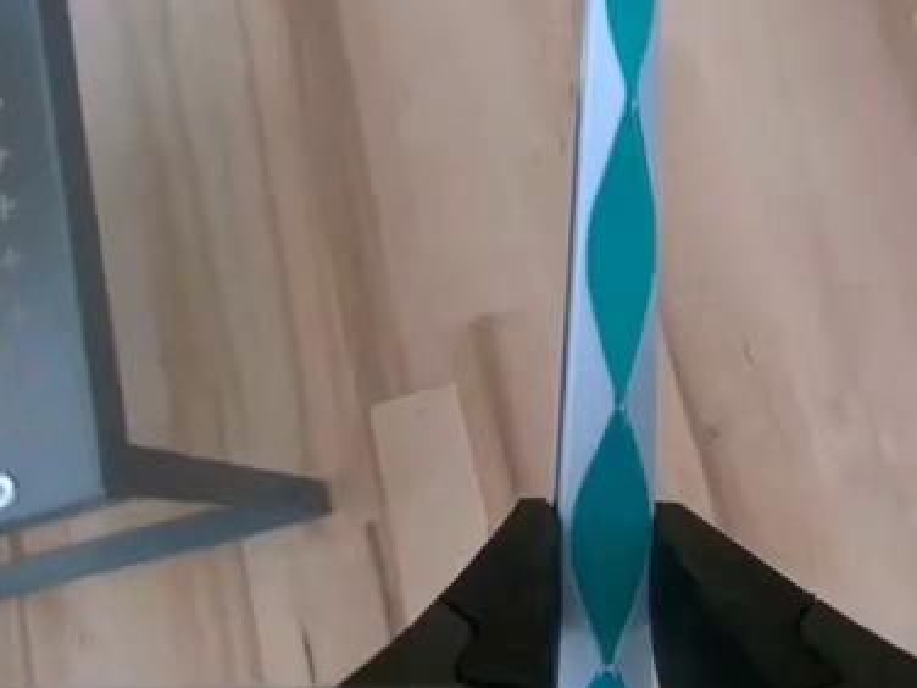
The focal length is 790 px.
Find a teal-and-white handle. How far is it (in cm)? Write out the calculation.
Location: (606, 486)
Opposite edges: (564, 359), (654, 360)
Span in pixels = sqrt((654 - 564)^2 + (360 - 359)^2) = 90 px
Physical span ≈ 1.1 cm
Distance = focal length * physical span / span in pixels = 790 * 1.1 / 90 = 9.7 cm
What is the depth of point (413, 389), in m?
0.353
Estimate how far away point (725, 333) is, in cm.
33.4
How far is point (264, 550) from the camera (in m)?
0.353
